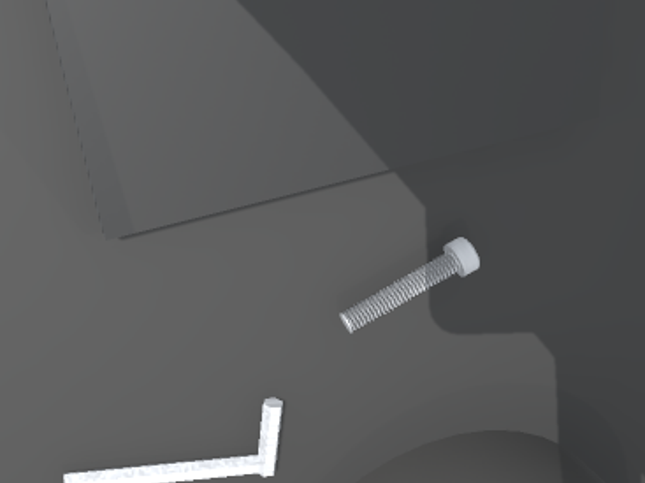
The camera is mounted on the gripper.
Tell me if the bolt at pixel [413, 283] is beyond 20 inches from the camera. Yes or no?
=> no
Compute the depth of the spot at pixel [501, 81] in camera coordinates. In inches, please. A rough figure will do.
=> 7
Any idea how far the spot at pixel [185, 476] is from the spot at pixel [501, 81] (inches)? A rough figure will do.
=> 4
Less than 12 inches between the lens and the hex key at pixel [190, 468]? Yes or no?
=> yes
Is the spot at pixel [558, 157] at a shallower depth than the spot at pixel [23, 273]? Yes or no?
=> no
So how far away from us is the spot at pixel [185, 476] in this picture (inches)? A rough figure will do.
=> 7
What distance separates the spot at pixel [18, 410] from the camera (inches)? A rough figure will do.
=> 6
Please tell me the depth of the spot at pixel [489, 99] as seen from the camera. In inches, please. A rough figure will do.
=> 7
